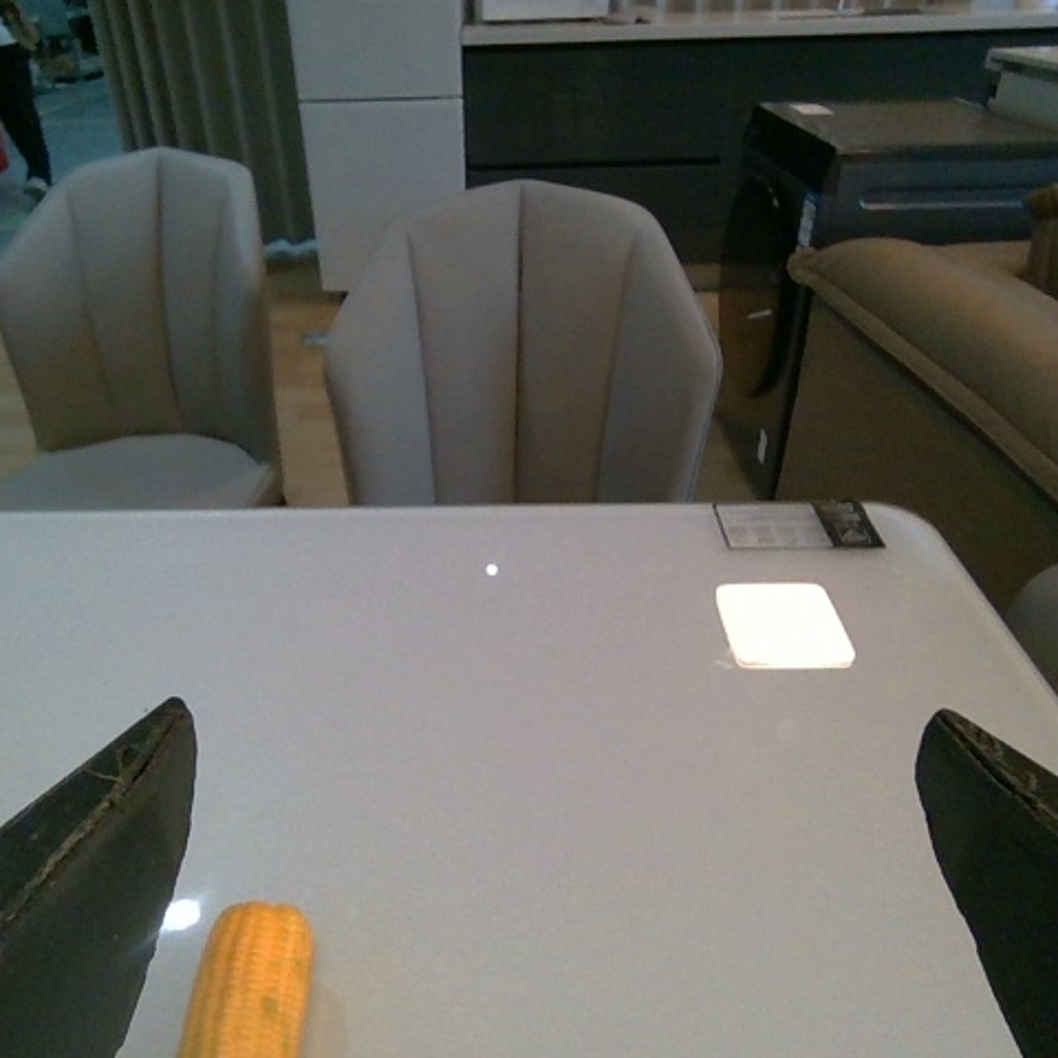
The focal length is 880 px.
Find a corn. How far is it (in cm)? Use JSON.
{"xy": [245, 979], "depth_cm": 38.3}
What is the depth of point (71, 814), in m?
0.08
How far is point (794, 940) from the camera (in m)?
0.46
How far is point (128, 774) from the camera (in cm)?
8.4
